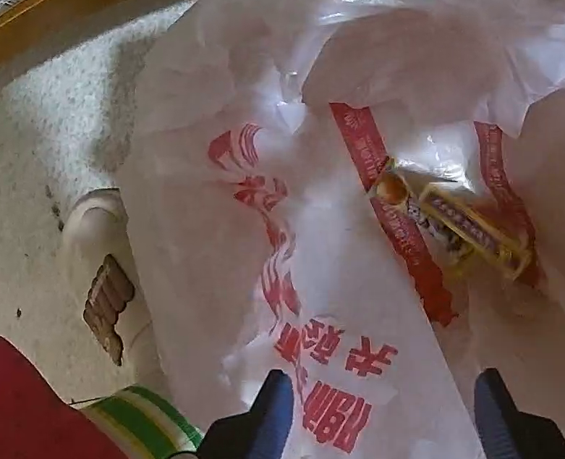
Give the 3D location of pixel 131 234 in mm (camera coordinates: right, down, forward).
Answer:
(-50, 1, 140)

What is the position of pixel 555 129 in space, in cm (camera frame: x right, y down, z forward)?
(16.0, -6.5, 22.6)

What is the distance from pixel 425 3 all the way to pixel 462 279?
245mm

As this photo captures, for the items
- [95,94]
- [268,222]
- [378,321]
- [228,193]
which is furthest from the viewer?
[95,94]

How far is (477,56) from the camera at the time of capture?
0.550 feet

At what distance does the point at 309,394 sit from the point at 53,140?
32.4 cm

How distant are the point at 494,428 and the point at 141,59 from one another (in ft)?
1.202

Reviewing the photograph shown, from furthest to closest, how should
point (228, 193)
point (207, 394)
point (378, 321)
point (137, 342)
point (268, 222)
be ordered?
point (137, 342) > point (378, 321) > point (268, 222) > point (228, 193) > point (207, 394)

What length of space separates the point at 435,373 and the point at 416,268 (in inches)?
4.43

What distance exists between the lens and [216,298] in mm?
150

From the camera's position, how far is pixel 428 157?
324 millimetres

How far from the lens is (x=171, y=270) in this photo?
0.136m

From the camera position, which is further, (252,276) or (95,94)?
(95,94)

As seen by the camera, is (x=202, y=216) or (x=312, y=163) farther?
(x=312, y=163)

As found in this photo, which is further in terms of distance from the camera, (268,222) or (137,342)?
(137,342)

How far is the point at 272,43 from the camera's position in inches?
5.15

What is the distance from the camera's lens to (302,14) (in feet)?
0.390

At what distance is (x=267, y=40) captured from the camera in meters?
0.129

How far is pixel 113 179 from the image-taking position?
37.3cm

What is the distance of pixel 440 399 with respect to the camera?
209 millimetres

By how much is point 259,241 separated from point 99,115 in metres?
0.259

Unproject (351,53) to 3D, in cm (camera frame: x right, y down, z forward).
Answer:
(2.4, -6.9, 16.2)

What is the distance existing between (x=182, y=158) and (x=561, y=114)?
21.0 centimetres
